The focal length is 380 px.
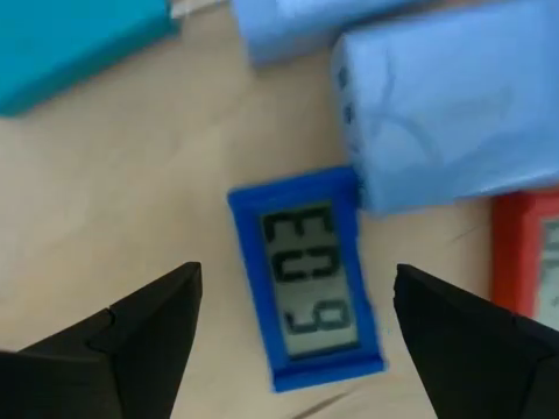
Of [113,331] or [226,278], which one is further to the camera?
[226,278]

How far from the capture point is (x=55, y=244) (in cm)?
11.9

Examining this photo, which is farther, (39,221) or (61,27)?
(39,221)

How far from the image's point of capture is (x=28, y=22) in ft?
0.298

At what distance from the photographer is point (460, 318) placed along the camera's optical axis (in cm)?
7.6

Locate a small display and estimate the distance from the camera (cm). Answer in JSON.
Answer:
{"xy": [310, 279], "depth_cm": 10.9}

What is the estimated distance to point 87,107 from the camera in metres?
0.112

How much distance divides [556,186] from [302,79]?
0.081 metres

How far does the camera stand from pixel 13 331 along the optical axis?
12.4 cm

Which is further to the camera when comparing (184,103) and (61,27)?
(184,103)

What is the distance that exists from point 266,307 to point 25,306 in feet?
0.274

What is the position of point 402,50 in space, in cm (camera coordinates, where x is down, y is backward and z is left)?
(-3.7, -8.8, -2.8)

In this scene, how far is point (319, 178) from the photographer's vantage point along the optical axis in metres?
0.105

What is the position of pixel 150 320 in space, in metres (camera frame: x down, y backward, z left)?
(0.021, -0.070, 0.024)

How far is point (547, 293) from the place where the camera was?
0.117 meters

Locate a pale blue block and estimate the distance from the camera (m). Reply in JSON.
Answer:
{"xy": [467, 116], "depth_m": 0.092}

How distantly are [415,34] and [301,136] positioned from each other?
0.042 meters

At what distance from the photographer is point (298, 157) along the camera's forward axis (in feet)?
0.384
